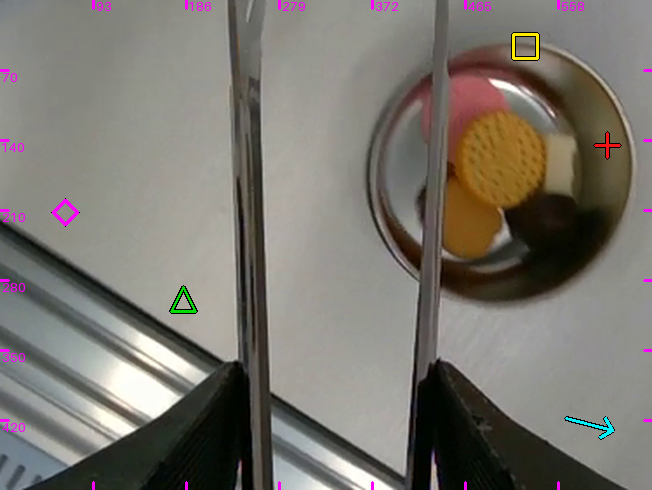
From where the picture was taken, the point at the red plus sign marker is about 31.4cm away.
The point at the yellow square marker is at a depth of 30.5cm.
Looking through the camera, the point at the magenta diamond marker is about 36.5cm away.
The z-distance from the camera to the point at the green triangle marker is 36.9cm.
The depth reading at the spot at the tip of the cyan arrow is 37.4cm.
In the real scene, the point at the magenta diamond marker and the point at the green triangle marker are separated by 7.7cm, point to point.
